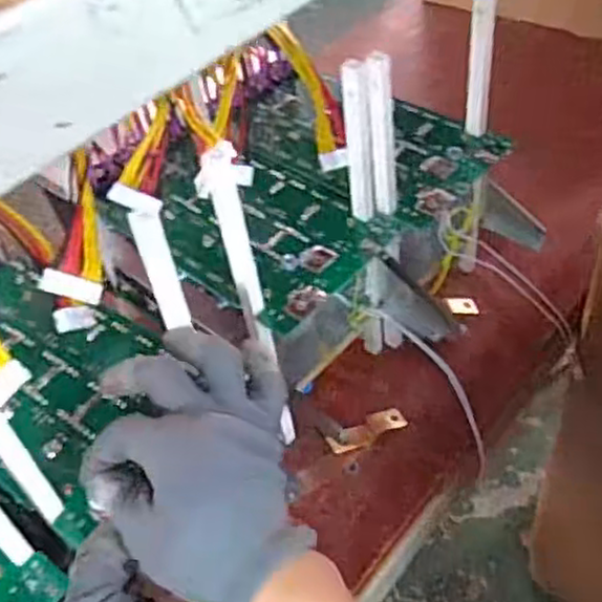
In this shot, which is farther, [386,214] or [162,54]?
[386,214]

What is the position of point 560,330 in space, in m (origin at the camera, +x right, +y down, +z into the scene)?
(0.233, 0.026, 0.665)

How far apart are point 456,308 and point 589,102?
0.457 m

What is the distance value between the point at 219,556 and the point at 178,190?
307mm

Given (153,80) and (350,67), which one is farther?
(350,67)

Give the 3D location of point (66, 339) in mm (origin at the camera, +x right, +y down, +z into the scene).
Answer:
(-159, 26, 505)

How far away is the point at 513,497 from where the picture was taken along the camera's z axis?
41.34 inches

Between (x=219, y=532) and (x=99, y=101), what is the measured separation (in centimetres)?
23.0

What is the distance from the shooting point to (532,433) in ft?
3.518

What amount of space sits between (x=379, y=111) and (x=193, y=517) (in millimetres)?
289

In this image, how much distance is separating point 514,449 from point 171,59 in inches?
38.51

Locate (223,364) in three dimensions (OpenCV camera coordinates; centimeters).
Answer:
(-4.3, 3.5, 41.5)

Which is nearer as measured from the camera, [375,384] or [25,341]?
[25,341]

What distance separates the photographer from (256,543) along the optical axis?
0.353 meters

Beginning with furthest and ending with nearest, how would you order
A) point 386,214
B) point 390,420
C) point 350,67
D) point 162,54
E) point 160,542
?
point 390,420 > point 386,214 > point 350,67 > point 160,542 > point 162,54

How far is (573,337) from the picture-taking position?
672mm

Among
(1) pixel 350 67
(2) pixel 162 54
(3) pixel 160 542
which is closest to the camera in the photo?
(2) pixel 162 54

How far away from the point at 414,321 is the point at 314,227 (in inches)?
4.61

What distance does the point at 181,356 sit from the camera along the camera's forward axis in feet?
1.366

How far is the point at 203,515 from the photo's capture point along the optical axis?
1.171 ft

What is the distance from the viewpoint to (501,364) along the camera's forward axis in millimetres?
652

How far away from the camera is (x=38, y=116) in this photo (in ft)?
0.587

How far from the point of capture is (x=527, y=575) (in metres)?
0.948
